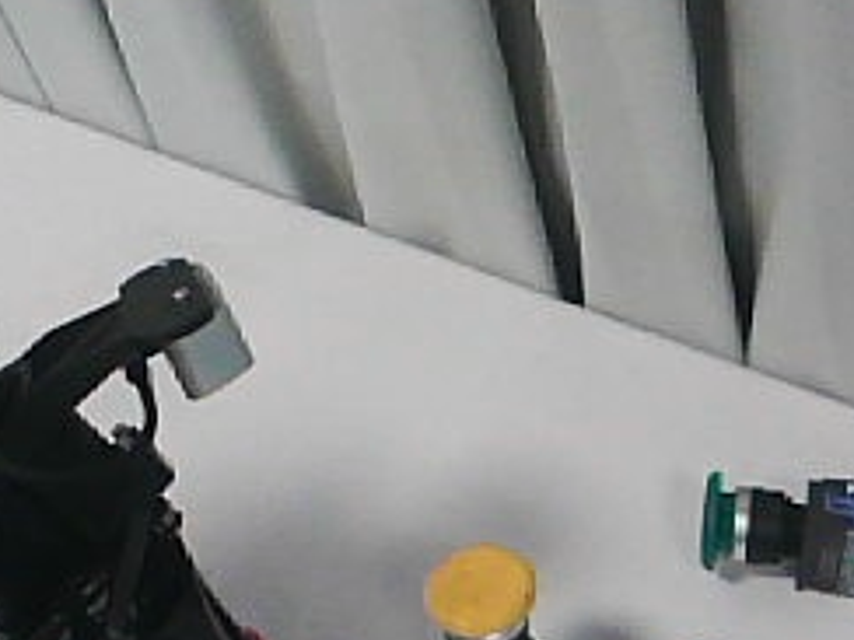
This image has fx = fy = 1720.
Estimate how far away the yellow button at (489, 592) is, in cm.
57.3
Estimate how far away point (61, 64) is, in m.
0.98
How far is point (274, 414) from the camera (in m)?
0.78
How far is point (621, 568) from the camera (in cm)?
67.5
